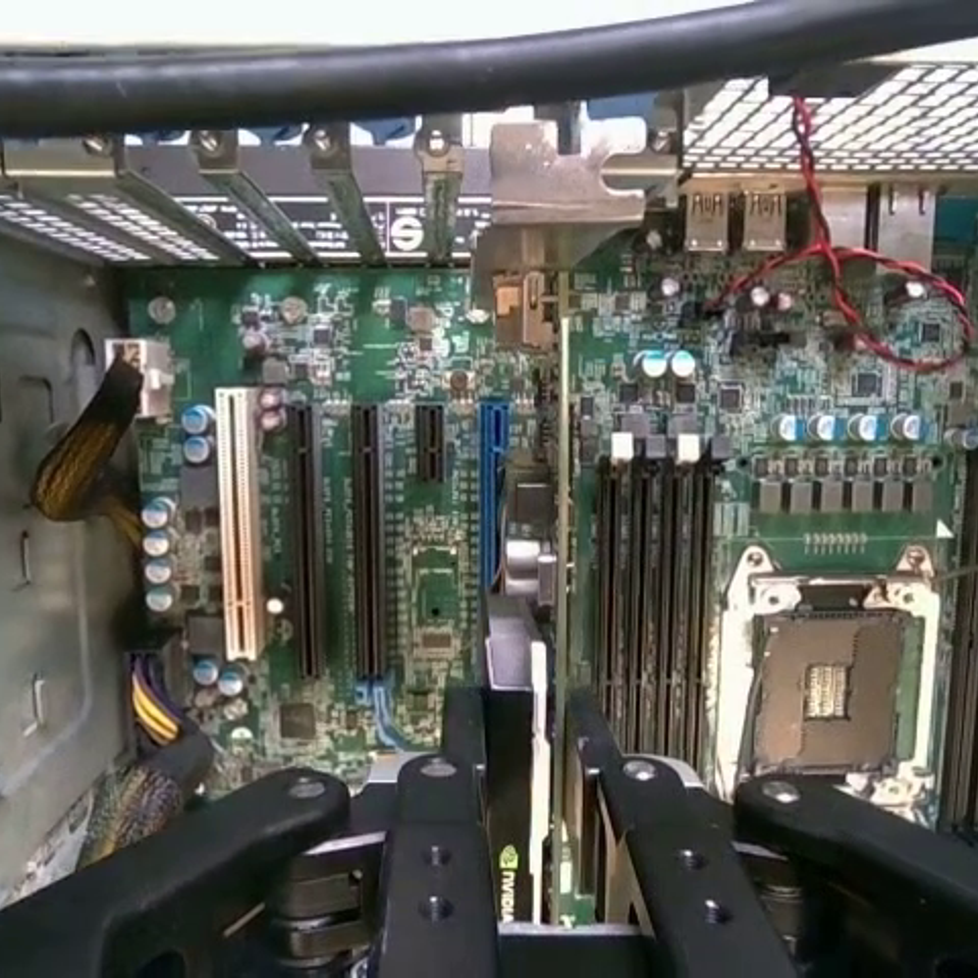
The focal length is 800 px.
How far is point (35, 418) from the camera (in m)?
0.21
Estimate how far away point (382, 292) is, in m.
0.26
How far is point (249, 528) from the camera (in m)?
0.25
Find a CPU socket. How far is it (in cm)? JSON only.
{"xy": [822, 695], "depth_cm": 27.6}
